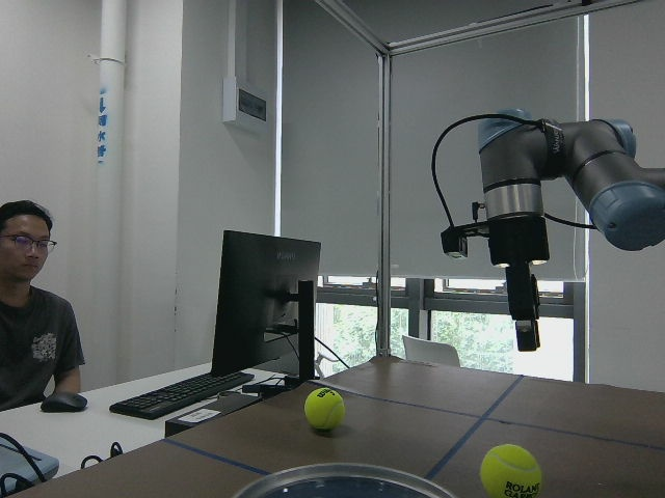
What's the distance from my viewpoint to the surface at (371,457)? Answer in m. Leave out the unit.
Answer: 0.70
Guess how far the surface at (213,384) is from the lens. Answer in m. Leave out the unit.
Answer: 1.40
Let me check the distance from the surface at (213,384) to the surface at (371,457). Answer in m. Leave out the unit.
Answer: 0.81
